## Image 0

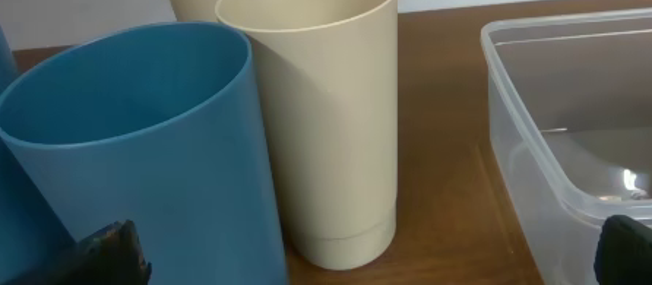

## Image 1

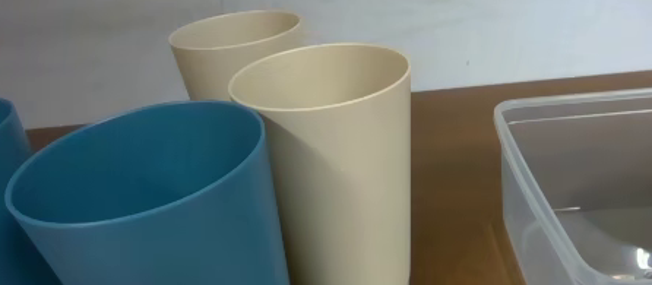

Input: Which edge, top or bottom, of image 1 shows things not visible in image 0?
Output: top
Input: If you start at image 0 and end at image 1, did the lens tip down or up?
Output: up
